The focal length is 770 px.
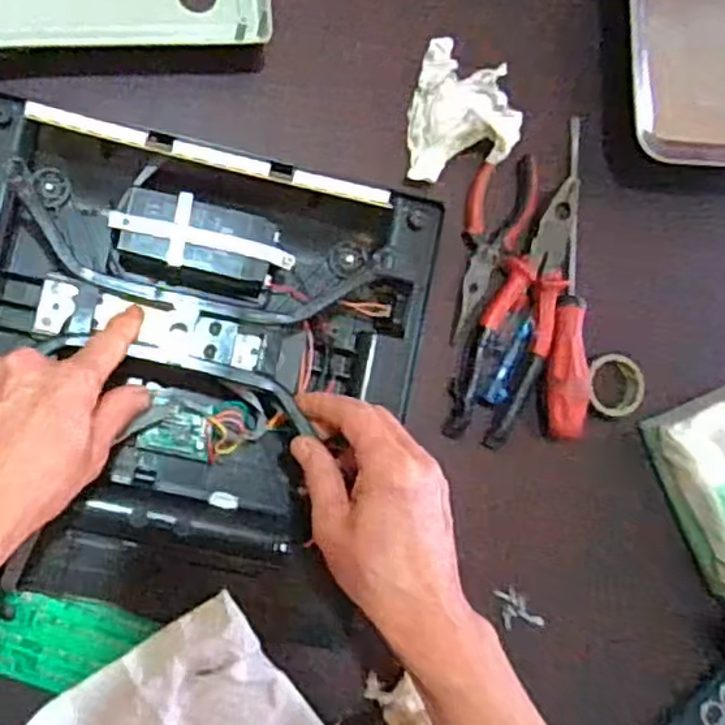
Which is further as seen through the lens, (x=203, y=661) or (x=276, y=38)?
(x=276, y=38)

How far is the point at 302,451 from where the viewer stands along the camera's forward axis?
476 millimetres

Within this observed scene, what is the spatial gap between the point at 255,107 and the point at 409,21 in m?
0.162

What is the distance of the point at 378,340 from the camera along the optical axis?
1.822ft

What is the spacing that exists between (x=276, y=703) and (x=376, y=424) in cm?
24.1

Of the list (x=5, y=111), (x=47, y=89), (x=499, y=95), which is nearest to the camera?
(x=5, y=111)

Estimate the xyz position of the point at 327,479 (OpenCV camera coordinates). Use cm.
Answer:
(-2.3, 6.9, 45.9)

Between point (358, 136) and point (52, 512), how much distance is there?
37.8 centimetres

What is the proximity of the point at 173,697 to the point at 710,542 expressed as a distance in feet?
1.331

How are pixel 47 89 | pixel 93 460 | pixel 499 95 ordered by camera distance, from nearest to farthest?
pixel 93 460 → pixel 47 89 → pixel 499 95

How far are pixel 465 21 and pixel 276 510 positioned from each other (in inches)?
16.87

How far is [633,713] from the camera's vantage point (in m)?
0.635

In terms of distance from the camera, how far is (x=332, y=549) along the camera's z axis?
17.07 inches

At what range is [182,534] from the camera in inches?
19.38

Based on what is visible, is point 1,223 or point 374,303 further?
point 374,303

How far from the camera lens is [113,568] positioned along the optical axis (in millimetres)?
517

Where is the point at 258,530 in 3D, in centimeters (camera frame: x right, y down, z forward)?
(-7.3, 11.3, 52.2)

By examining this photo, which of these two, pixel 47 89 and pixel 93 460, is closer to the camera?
pixel 93 460

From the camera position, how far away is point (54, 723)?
50.5 centimetres

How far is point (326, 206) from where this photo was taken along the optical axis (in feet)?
1.830

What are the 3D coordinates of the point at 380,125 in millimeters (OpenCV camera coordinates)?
(11, -188, 616)

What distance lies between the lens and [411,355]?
55.1 cm

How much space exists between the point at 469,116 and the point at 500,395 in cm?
20.9
